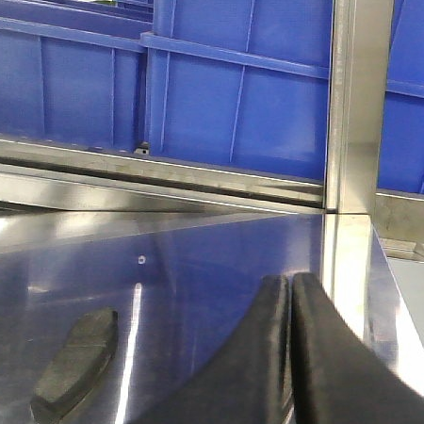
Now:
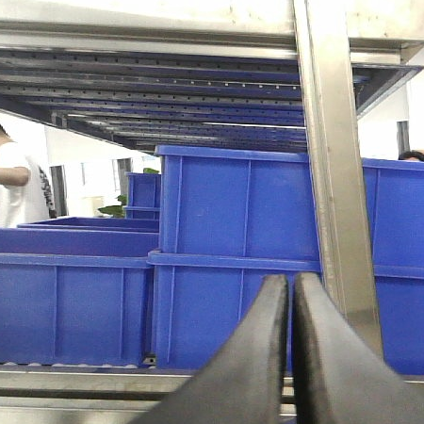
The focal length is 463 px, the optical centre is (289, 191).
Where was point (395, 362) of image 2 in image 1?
[385, 180]
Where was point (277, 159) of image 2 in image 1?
out of view
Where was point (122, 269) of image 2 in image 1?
[112, 50]
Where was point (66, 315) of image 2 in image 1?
[53, 91]
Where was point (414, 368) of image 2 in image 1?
[403, 187]
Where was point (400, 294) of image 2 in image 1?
[406, 113]
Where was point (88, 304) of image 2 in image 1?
[76, 83]
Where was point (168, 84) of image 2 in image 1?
out of view
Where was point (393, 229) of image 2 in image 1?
[413, 41]
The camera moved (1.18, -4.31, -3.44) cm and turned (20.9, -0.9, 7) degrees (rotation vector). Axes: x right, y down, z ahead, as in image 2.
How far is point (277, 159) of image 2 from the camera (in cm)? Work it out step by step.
In image 1: out of view, so can't triangulate
Depth ≈ 69.3 cm
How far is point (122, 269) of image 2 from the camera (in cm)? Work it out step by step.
In image 1: (112, 50)
Lens distortion: small
With the camera's turn undone = (112, 50) rotated by (-20.9, 0.9, -7) degrees = (121, 244)
Shift in y = 244 - 269 = -25 px
Pixels from centre = 244 - 191 = 53 px
Depth = (focal length × move down - pixels from centre × move ahead) / shift = (463 × (-4.31) - 53 × (-3.44)) / (-25) = (-1995.53 - (-182.32)) / (-25) = -1813.21 / (-25) = 72.5 cm
